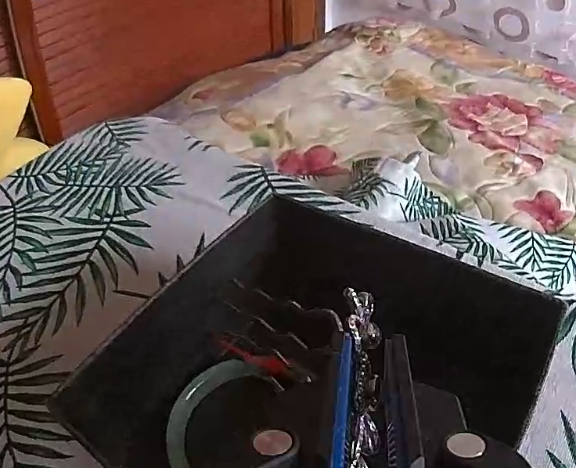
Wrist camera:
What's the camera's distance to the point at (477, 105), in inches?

Approximately 38.1 in.

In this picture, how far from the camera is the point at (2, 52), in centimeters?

Approximately 72.8 cm.

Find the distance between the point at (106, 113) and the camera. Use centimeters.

Approximately 94.6 cm.

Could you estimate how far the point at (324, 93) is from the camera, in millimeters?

Approximately 955 mm.

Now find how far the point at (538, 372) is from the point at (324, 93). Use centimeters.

Approximately 88.9 cm.

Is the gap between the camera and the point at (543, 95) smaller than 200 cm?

Yes.

